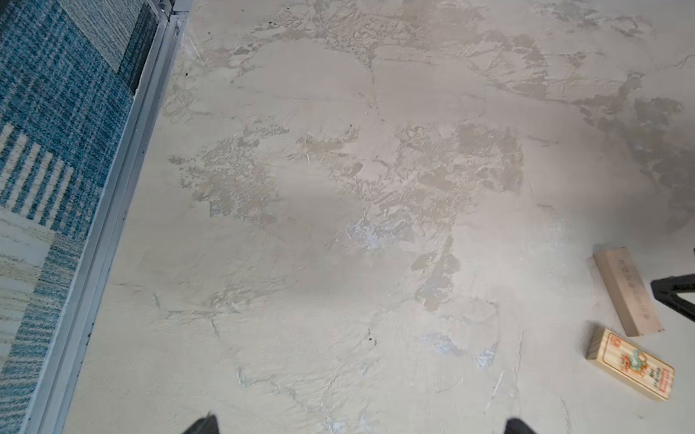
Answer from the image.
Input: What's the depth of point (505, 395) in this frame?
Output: The camera depth at point (505, 395) is 26.1cm.
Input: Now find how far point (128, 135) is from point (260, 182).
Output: From point (260, 182) to point (128, 135) it is 22.3cm.
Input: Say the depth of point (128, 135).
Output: The picture puts point (128, 135) at a depth of 43.3cm.
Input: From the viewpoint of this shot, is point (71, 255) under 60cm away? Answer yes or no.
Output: yes
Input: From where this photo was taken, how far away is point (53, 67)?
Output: The range from the camera to point (53, 67) is 34.5cm.
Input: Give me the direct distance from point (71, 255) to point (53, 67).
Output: The distance of point (71, 255) from point (53, 67) is about 18.9cm.
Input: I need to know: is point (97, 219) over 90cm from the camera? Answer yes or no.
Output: no
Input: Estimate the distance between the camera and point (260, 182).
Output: The z-distance from the camera to point (260, 182) is 34.8cm.
